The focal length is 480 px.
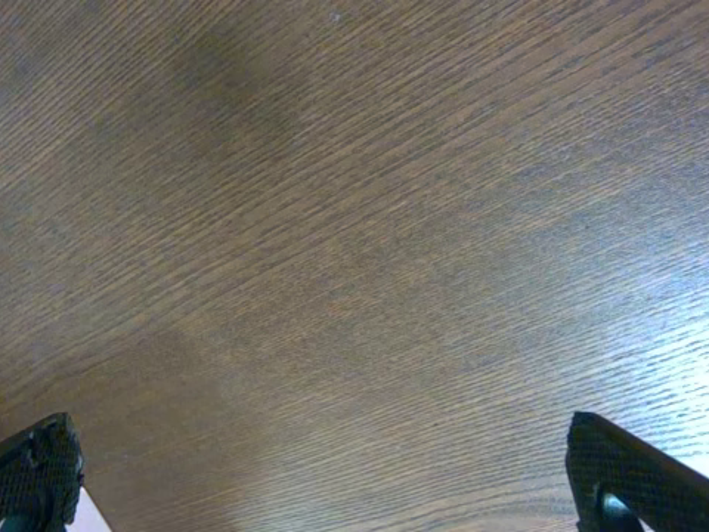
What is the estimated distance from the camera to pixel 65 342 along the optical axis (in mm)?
257

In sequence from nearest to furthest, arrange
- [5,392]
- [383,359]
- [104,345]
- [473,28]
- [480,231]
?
[473,28]
[480,231]
[383,359]
[104,345]
[5,392]

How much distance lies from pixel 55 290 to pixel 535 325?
24.4 centimetres

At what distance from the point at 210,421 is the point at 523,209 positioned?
0.190 meters

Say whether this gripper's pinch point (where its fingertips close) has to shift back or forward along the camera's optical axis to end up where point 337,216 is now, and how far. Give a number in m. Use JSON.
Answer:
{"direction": "forward", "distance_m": 0.119}

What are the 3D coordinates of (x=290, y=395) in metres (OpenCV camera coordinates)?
(-0.033, 0.066, 0.242)

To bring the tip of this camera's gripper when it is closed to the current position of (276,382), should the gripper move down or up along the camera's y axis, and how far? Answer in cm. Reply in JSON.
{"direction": "down", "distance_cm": 2.4}

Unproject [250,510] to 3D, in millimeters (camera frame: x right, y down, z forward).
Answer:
(-59, 139, 267)

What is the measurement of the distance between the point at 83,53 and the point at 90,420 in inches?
7.91

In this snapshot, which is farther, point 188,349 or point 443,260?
point 188,349

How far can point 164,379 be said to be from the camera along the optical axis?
252mm

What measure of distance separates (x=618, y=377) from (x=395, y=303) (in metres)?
0.099

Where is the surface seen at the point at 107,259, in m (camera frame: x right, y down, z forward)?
(-0.128, -0.003, 0.238)

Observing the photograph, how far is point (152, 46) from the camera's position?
205 mm

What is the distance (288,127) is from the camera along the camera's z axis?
0.676 ft

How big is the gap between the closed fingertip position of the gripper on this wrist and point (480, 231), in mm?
136

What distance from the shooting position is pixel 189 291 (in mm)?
235

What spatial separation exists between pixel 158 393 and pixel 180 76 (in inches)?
6.52

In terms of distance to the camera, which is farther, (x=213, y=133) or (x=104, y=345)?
(x=104, y=345)

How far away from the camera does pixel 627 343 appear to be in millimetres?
209

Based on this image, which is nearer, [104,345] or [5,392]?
[104,345]

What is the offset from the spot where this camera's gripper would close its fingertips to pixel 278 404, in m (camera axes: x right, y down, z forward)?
(-0.031, 0.037, 0.150)

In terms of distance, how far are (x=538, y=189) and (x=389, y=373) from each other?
104 millimetres

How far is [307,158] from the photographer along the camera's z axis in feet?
0.683

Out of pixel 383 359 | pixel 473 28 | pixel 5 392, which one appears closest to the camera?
pixel 473 28

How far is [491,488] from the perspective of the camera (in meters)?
0.238

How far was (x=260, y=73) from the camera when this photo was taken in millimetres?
201
